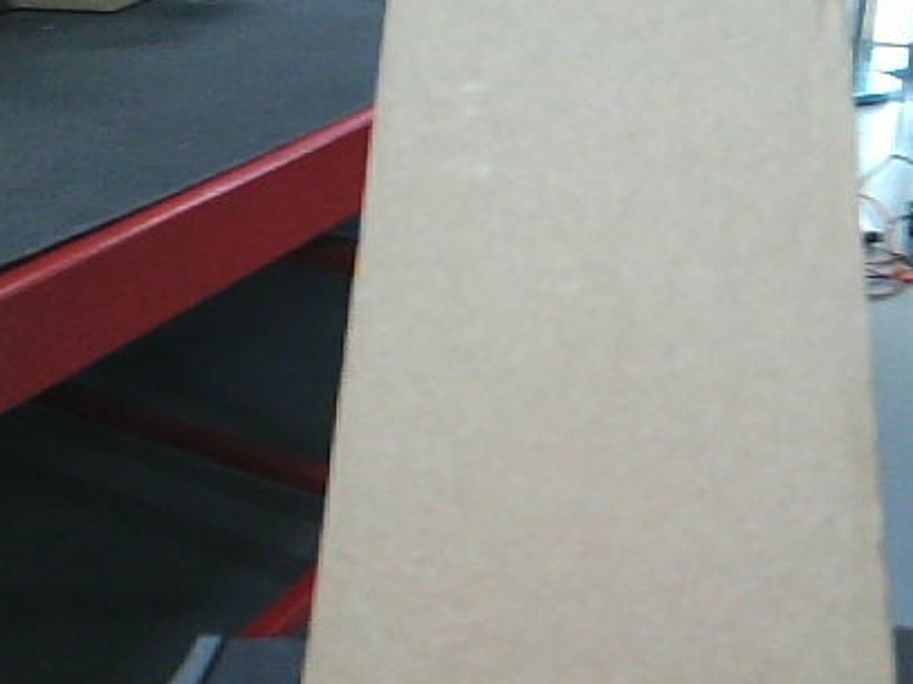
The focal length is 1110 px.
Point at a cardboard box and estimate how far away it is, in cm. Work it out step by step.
Position in the image: (609, 350)
Opposite edges: (335, 439), (875, 439)
Size in the image = 875 − 335 = 540 px
Real size ≈ 4.4 cm
Distance = focal length × real size ÷ size in the image = 1110 × 4.4 ÷ 540 = 9.0 cm
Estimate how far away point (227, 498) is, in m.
1.92
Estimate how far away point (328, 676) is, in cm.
8.6
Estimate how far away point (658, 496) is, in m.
0.09
